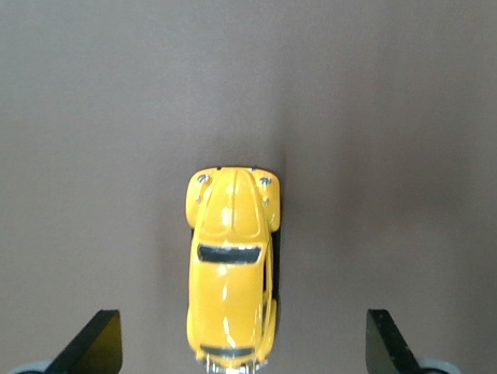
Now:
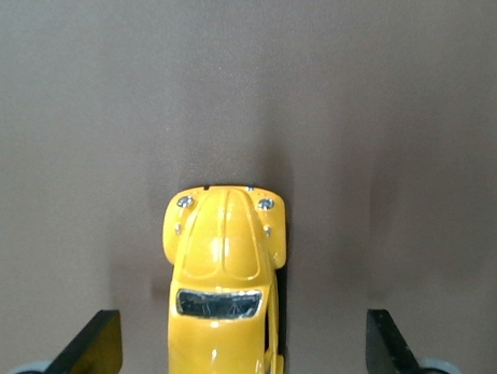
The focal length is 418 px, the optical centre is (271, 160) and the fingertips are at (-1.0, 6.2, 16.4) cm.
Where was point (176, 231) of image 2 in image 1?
[197, 200]
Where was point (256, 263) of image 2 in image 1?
[257, 225]
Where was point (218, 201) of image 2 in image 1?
[229, 178]
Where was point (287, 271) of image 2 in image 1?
[281, 235]
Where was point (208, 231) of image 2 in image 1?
[220, 201]
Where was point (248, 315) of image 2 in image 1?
[251, 262]
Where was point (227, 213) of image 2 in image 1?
[235, 188]
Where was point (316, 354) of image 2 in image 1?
[303, 300]
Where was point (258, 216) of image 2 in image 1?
[259, 190]
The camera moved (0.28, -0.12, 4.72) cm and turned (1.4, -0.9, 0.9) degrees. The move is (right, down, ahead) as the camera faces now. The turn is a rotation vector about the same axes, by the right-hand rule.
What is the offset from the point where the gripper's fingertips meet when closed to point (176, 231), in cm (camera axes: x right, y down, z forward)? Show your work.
Same point in image 1: (197, 200)
Lens distortion: small
Without the rotation = (197, 200) rotated by (-1.4, 0.9, -0.9) degrees = (204, 211)
Shift in x = 204 - 176 = 28 px
Pixels from centre = 204 - 271 = -67 px
Depth = (focal length * move right - pixels from centre * move ahead) / shift = (418 * 0.28 - (-67) * 4.72) / 28 = (117.04 - (-316.24)) / 28 = 433.28 / 28 = 15.5 cm
Right of the camera = (x - centre x) * depth / focal length = (176 - 271) * 15.5 / 418 = -3.5 cm
Down from the camera = (y - centre y) * depth / focal length = (231 - 160) * 15.5 / 418 = 2.6 cm
Offset = (right, down, depth) - fingertips = (-3.5, 2.6, 15.5) - (-1.0, 6.2, 16.4) = (-2.5, -3.6, -0.9) cm
Between the fingers? no
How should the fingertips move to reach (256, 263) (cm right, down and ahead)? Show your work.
Same point in image 1: (257, 225)
Lens distortion: small
Without the rotation = (257, 225) rotated by (-1.4, 0.9, -0.9) degrees = (265, 236)
Shift in y = 236 - 263 = -27 px
Pixels from centre = 236 - 160 = 76 px
Depth = (focal length * move down - pixels from centre * move ahead) / shift = (418 * (-0.12) - 76 * 4.72) / (-27) = (-50.16 - 358.72) / (-27) = -408.88 / (-27) = 15.1 cm
Right of the camera = (x - centre x) * depth / focal length = (256 - 271) * 15.1 / 418 = -0.5 cm
Down from the camera = (y - centre y) * depth / focal length = (263 - 160) * 15.1 / 418 = 3.7 cm
Offset = (right, down, depth) - fingertips = (-0.5, 3.7, 15.1) - (-1.0, 6.2, 16.4) = (0.5, -2.5, -1.3) cm
Between the fingers? no
